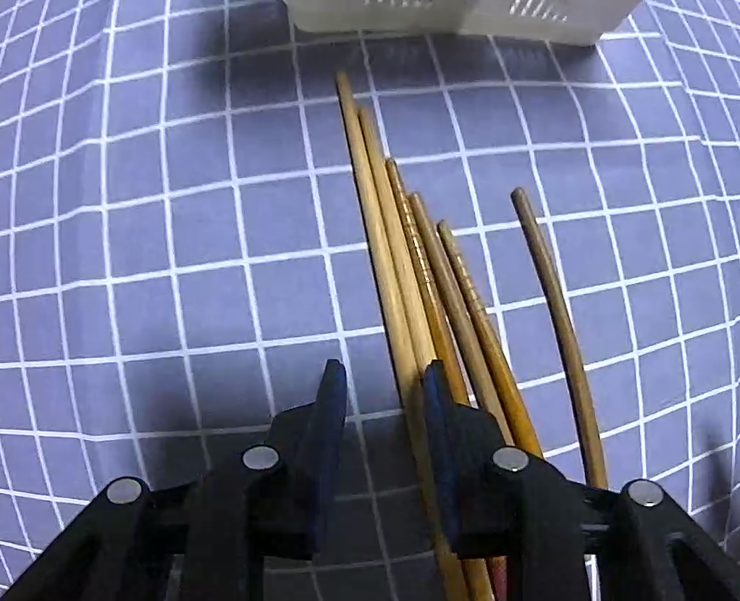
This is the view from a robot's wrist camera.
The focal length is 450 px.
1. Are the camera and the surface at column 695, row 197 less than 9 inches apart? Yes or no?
yes
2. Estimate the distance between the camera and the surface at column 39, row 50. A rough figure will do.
6 inches or so.
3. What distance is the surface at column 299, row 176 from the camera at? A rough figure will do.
I'd say 6 inches.
